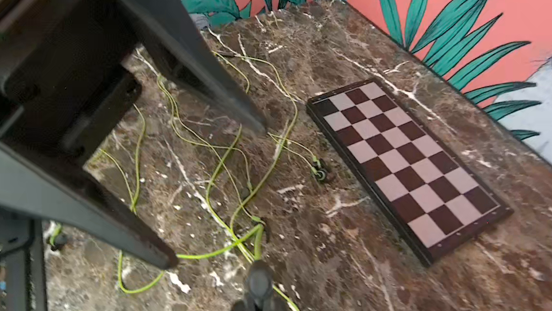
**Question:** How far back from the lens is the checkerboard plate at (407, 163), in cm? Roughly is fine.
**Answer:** Approximately 46 centimetres.

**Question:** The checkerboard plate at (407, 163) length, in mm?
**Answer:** Approximately 273 millimetres.

